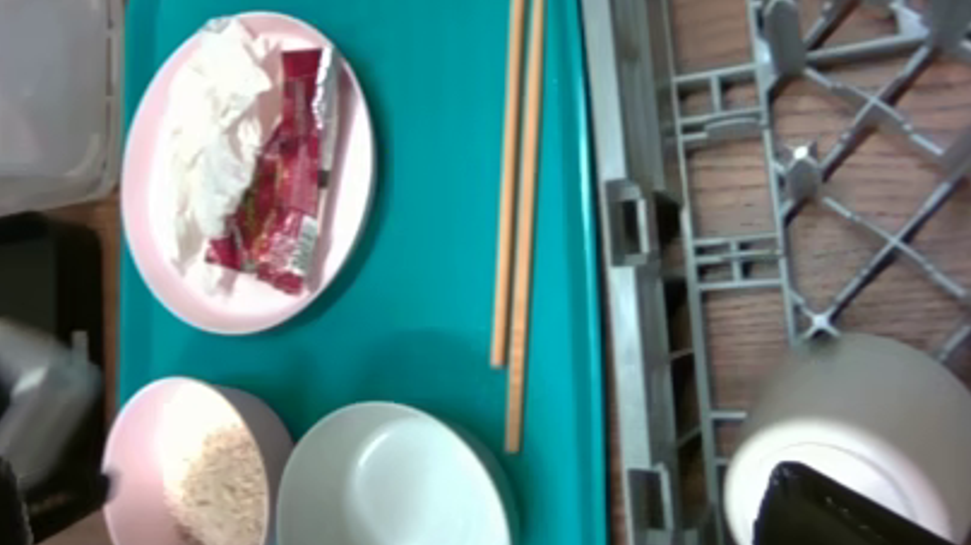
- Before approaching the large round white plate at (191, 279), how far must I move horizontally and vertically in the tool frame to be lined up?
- 12.1 cm left and 15.9 cm down
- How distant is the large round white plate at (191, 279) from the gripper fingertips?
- approximately 39.7 cm
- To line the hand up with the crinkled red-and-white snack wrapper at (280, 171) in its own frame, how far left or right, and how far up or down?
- 6.0 cm left and 8.1 cm down
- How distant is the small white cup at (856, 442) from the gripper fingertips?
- approximately 16.8 cm
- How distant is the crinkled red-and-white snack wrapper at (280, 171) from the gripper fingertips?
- approximately 33.8 cm
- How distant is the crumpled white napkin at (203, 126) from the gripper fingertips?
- approximately 38.0 cm
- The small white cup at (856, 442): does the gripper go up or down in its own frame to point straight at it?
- down
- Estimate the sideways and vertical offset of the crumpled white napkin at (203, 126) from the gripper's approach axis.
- 10.9 cm left and 6.7 cm down
